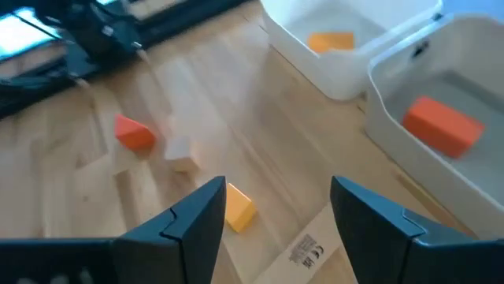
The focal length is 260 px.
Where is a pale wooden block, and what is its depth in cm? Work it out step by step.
Location: (179, 155)
Edges: (174, 138), (184, 171)
Apparent span = √((184 - 174)² + (171 - 138)²) = 34 px
Real span ≈ 3.9 cm
Distance = focal length × real span / apparent span = 260 × 3.9 / 34 = 29.8 cm
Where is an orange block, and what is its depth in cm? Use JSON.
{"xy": [449, 130], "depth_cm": 24.2}
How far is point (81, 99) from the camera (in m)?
0.41
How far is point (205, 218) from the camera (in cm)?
7.6
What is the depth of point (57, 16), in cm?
35.1
